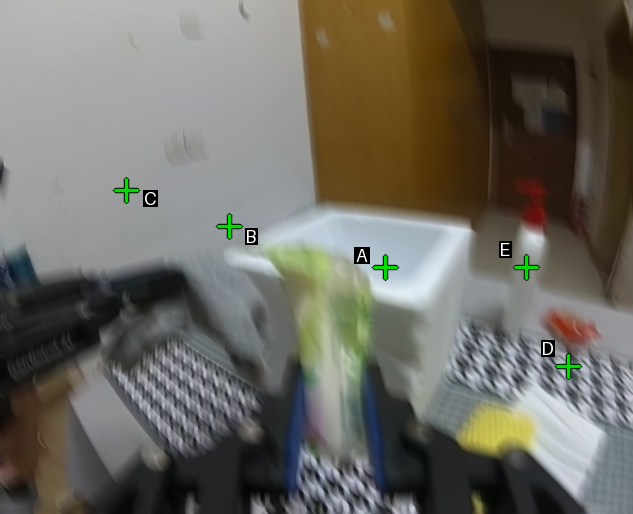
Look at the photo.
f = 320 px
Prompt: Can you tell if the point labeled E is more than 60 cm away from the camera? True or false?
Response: false

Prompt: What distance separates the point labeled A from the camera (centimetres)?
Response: From the viewpoint of this photo, the point labeled A is 35.9 cm away.

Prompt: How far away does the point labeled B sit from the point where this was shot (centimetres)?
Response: In this image, the depth of the point labeled B is roughly 135.3 cm.

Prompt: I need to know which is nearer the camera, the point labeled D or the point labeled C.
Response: Depth-wise, of the point labeled D and the point labeled C, the nearer is the point labeled D.

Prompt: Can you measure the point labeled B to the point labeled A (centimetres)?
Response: Measured in 3D, the distance from the point labeled B to the point labeled A is 110.5 cm.

